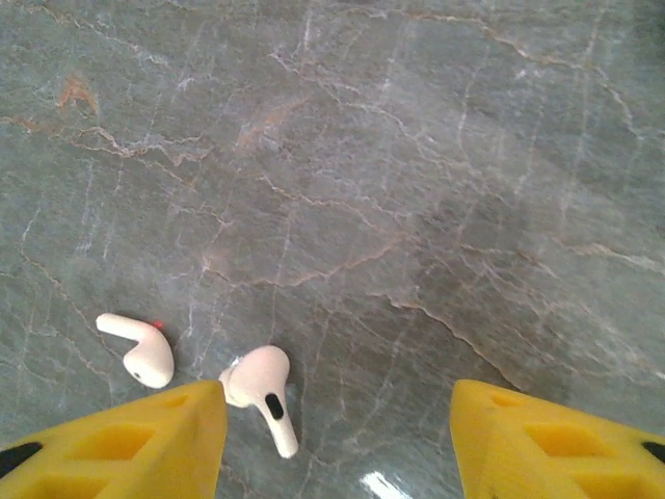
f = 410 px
Along the viewing direction, how far away is the spot at [560, 213]? (Unit: cm) A rough figure will do. 10 centimetres.
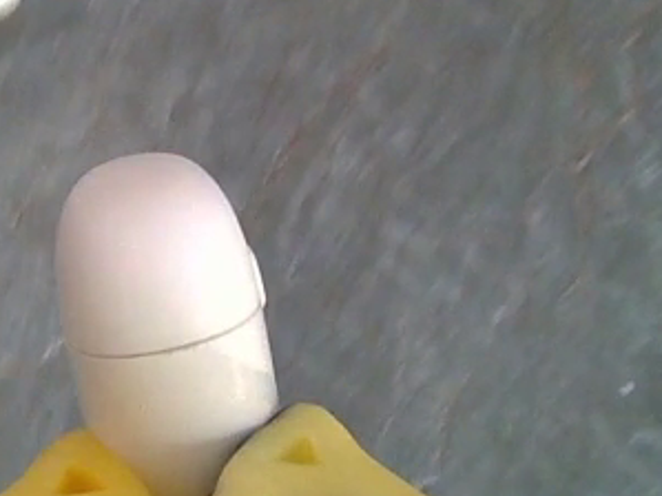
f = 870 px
Along the viewing direction, how far away is the spot at [331, 344]? (Unit: cm) A rough figure will do. 27 centimetres.
